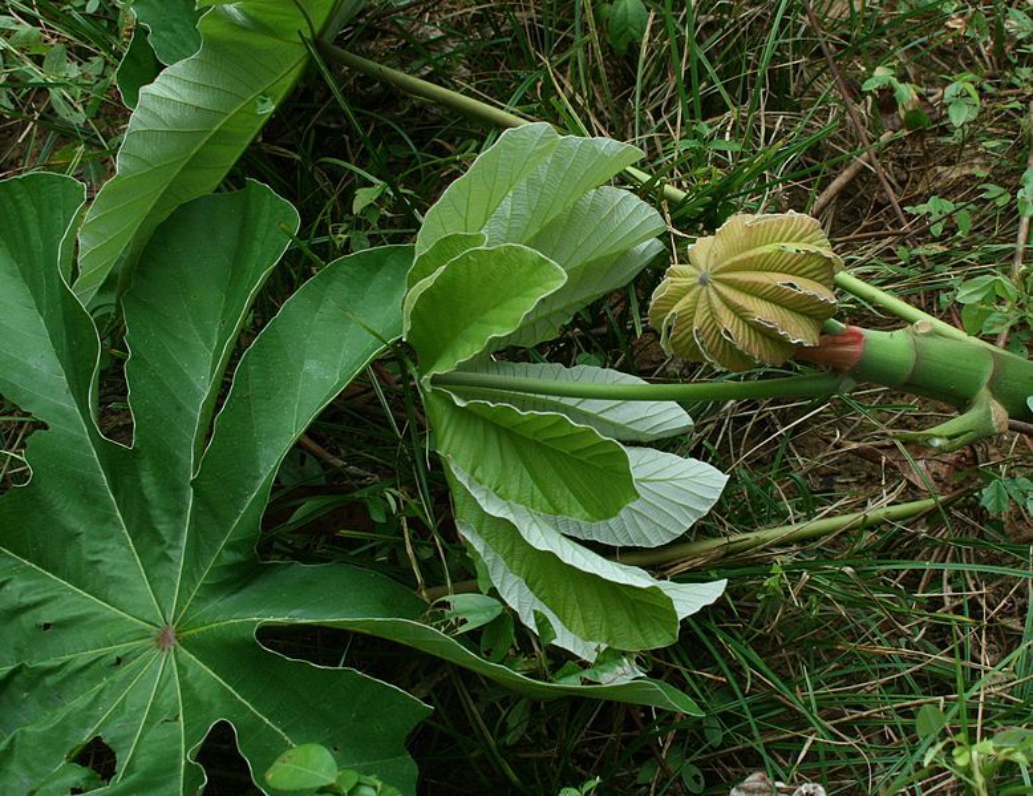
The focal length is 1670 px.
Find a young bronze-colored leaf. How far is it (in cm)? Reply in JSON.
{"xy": [748, 293], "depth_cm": 86.3}
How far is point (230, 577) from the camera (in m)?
0.925
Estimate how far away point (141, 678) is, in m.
0.900
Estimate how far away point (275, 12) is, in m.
0.963
